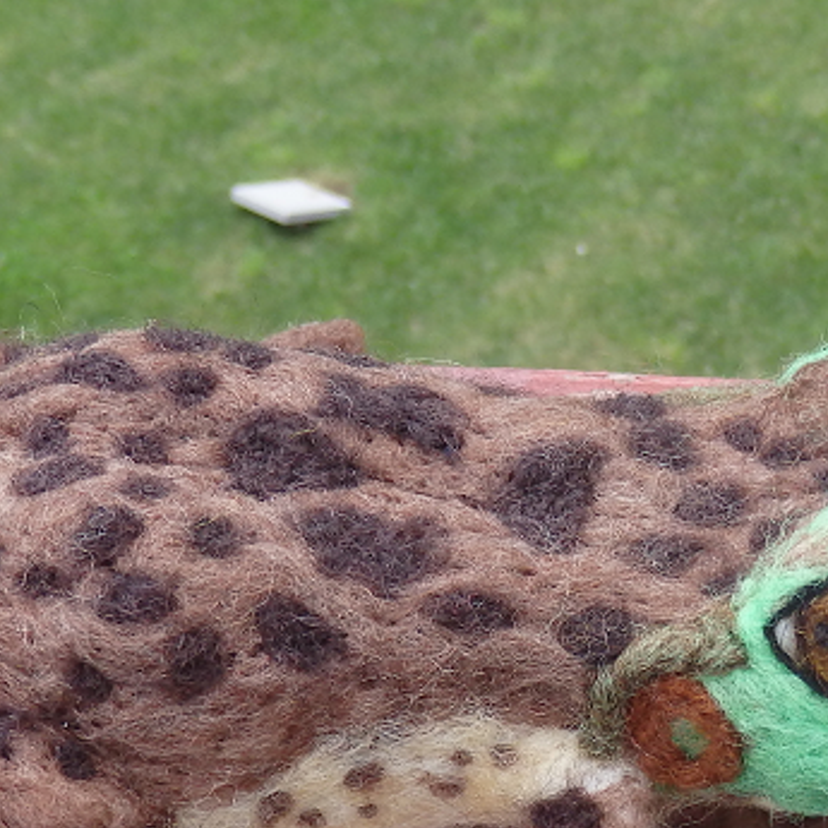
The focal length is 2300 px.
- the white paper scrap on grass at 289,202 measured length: 18 centimetres
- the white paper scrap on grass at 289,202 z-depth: 337 centimetres
